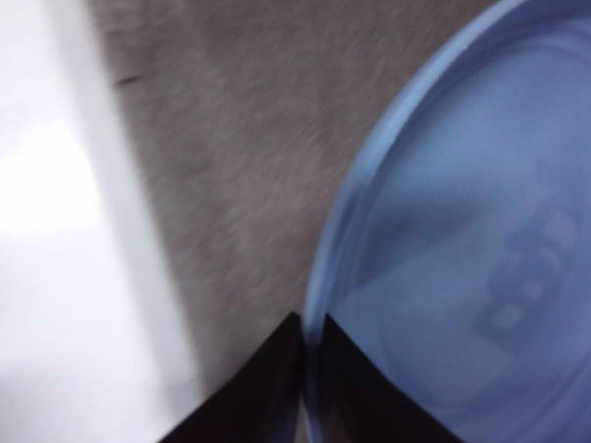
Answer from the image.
the point at (434, 323)/the point at (325, 129) farther from lens: The point at (325, 129)
the point at (434, 323)–the point at (323, 178) distance: 7.6 cm
the point at (485, 401) z-depth: 17.1 cm
camera depth of the point at (112, 149): 18.5 cm
depth of the point at (69, 238): 18.4 cm
estimated depth of the point at (220, 15): 18.9 cm
